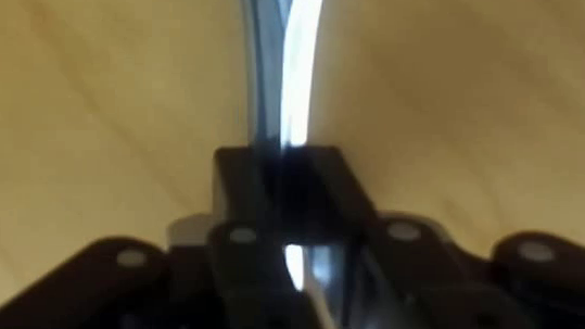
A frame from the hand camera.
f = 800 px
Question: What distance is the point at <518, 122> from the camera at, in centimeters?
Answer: approx. 17.0 cm

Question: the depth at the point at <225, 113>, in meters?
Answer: approx. 0.181 m

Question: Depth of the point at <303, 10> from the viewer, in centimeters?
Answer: approx. 15.9 cm

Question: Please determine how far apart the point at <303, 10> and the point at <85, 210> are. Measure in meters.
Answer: approx. 0.076 m

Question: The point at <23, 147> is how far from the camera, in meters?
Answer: approx. 0.194 m

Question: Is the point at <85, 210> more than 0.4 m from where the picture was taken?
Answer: no

